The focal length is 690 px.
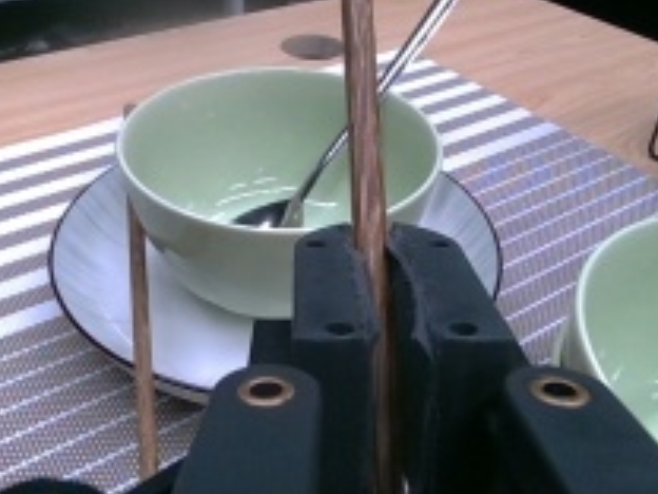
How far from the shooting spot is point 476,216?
300mm

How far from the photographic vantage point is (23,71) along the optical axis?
1.503 ft

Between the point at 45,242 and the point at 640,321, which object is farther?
the point at 45,242

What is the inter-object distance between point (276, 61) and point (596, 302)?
35.3 centimetres

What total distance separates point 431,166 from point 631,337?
0.09 m

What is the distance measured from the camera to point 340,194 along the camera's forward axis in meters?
0.31

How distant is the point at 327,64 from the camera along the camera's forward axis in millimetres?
492

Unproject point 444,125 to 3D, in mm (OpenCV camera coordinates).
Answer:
(71, -76, 429)

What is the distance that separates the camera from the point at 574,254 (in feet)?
1.09

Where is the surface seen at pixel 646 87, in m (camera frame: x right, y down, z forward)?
(0.225, -0.113, 0.492)

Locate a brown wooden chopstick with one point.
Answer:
(359, 55)

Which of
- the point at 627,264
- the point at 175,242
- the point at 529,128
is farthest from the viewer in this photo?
the point at 529,128

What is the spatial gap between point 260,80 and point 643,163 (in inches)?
9.38

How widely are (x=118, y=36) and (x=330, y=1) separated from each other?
5.563ft

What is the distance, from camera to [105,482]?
22.1 cm

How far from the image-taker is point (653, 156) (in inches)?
16.14

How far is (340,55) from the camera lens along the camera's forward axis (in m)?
0.51

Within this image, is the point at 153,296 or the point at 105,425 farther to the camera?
the point at 153,296
